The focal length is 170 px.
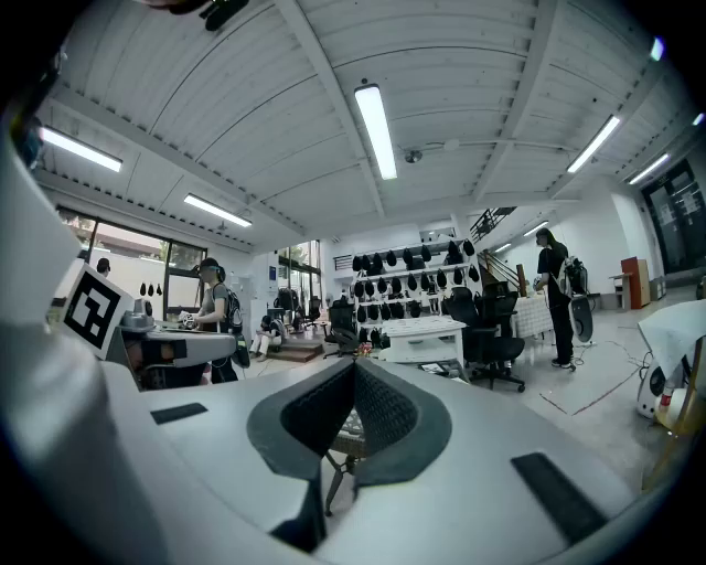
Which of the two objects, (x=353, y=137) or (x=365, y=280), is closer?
(x=353, y=137)

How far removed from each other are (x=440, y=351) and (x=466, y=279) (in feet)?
5.44

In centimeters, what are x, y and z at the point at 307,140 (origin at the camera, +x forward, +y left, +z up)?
(155.6, 52.0, 155.2)

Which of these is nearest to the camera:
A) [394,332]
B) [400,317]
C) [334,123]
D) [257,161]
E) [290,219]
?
[394,332]

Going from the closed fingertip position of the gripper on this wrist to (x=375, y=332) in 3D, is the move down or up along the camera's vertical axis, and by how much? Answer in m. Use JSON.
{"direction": "down", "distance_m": 0.791}

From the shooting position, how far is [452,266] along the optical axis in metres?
2.25

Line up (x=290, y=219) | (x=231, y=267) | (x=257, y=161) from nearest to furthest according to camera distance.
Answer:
(x=257, y=161), (x=290, y=219), (x=231, y=267)

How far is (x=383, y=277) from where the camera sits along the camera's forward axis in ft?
8.43

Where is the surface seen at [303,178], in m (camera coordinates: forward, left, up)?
(2.186, 0.716, 1.449)

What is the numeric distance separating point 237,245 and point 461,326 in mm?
4986

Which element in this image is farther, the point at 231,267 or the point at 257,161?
the point at 231,267

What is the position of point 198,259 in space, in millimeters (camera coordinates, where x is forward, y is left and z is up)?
(3219, 3777, 434)

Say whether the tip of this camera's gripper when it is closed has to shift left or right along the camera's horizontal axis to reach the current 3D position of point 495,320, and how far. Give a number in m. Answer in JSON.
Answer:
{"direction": "right", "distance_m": 1.594}

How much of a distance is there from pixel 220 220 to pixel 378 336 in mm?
3816

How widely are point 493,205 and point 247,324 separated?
240.06 inches

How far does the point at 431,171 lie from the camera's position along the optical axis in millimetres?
2169

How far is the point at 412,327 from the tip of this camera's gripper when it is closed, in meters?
1.32

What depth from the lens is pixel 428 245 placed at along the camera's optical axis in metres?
2.45

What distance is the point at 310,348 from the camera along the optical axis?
10.399 feet

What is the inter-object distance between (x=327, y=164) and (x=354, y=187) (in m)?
0.65

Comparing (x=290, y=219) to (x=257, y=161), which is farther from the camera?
(x=290, y=219)

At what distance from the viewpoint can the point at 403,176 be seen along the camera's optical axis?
7.527ft

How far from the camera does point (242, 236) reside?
12.343ft

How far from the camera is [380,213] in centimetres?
310.4

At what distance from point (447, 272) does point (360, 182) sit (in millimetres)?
1932

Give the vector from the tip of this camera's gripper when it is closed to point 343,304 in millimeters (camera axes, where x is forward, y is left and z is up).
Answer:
(3224, 185, -475)

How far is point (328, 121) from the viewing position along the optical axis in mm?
1353
